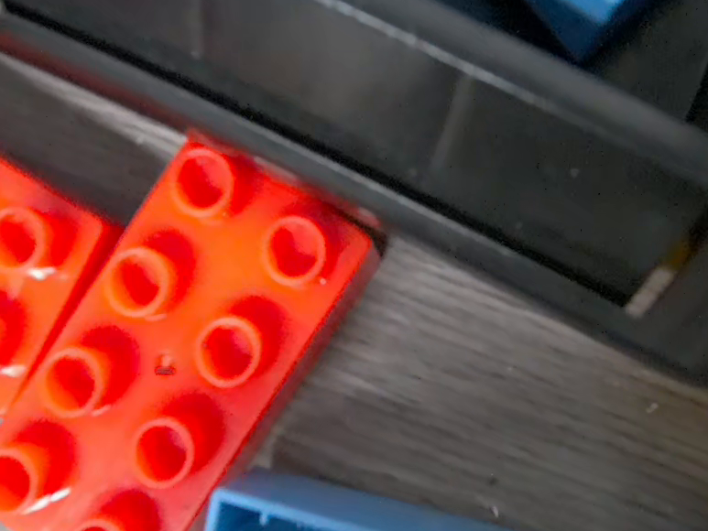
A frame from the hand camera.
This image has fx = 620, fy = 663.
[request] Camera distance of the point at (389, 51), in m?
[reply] around 0.068 metres
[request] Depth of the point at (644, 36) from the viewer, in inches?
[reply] around 4.1 inches
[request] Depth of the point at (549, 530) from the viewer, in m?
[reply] around 0.101 metres
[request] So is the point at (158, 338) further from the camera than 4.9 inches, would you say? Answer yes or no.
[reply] no
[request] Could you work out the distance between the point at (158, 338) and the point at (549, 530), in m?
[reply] around 0.070 metres
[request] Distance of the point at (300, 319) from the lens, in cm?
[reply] around 9.1 centimetres
